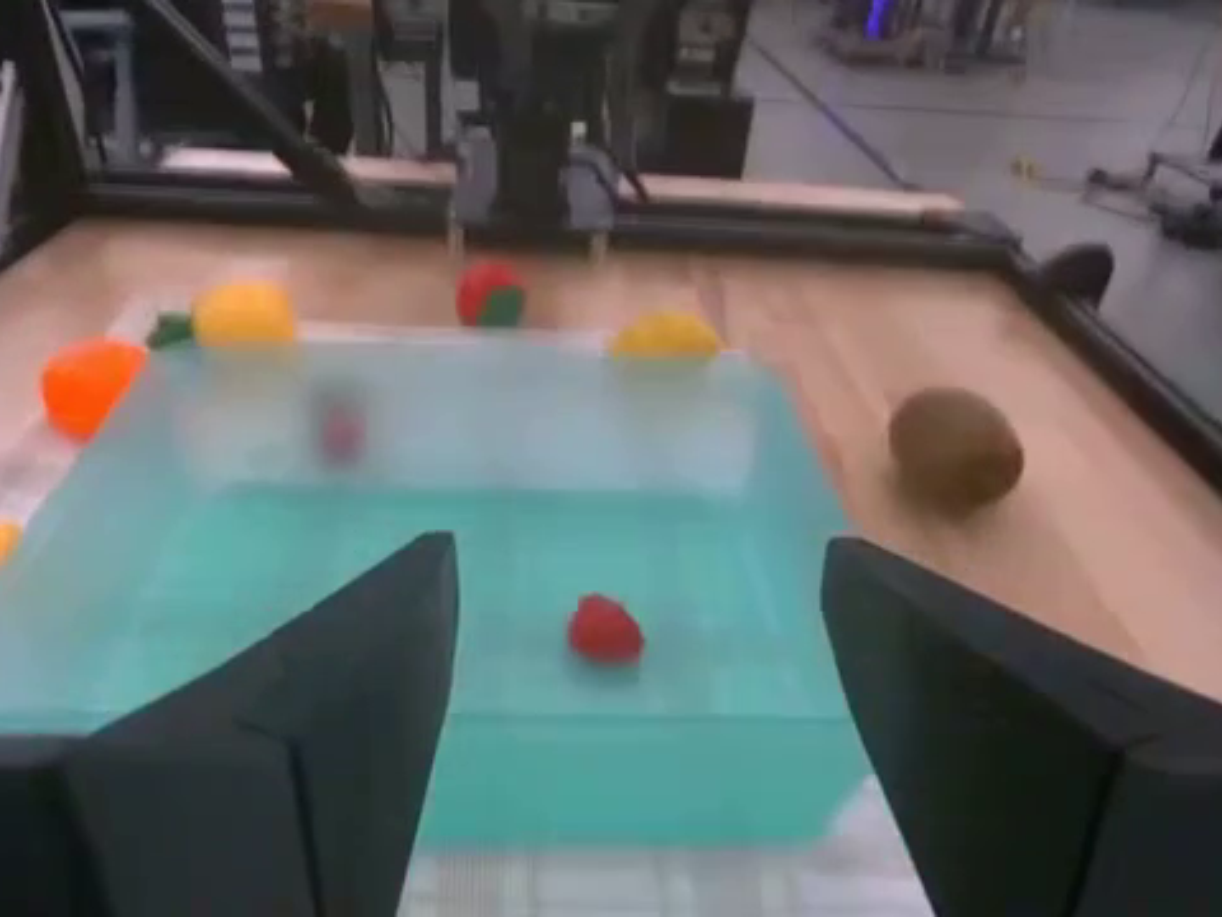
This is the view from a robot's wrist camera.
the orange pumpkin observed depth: 38 cm
